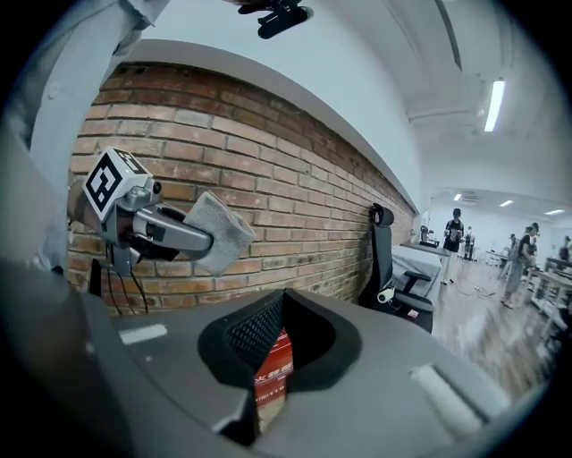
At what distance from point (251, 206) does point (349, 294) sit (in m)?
1.045

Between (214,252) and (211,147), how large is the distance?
359 mm

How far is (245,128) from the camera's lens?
0.401 m

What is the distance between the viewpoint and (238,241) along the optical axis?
6.84 inches

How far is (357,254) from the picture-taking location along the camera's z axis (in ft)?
3.105

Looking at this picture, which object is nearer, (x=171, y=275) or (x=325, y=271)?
(x=171, y=275)

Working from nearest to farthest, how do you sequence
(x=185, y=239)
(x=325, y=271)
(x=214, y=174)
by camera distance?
1. (x=185, y=239)
2. (x=214, y=174)
3. (x=325, y=271)

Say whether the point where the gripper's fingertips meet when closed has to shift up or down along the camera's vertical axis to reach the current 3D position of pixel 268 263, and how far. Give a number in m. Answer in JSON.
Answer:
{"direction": "down", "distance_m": 0.100}

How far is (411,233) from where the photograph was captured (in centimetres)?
225.0

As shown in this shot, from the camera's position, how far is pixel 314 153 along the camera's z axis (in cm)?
58.3

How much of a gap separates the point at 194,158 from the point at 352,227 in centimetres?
90.5

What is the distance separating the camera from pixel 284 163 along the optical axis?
1.662 ft

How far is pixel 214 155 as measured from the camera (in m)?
0.365

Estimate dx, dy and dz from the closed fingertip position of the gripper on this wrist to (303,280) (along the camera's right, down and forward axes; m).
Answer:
(0.090, 0.227, 0.544)

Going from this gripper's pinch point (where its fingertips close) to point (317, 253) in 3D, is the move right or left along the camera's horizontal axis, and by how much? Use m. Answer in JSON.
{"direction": "right", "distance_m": 0.166}

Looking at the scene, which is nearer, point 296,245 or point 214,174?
point 214,174

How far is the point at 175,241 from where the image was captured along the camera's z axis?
0.465 ft

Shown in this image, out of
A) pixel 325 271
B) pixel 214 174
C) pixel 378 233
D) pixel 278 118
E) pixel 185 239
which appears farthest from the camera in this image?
pixel 378 233

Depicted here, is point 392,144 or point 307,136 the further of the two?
point 392,144

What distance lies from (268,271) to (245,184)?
0.347 metres

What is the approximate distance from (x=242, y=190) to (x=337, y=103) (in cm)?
53.1

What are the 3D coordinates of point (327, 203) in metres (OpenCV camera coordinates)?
(0.208, -0.111, 0.673)

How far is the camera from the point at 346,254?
84.6 cm

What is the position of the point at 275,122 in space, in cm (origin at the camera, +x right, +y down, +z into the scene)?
(-4.5, -40.7, 45.7)

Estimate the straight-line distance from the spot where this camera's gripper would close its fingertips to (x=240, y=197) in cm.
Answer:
38.7

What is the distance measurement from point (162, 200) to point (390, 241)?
1.467m

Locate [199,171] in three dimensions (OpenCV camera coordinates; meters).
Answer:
(-0.263, -0.162, 0.350)
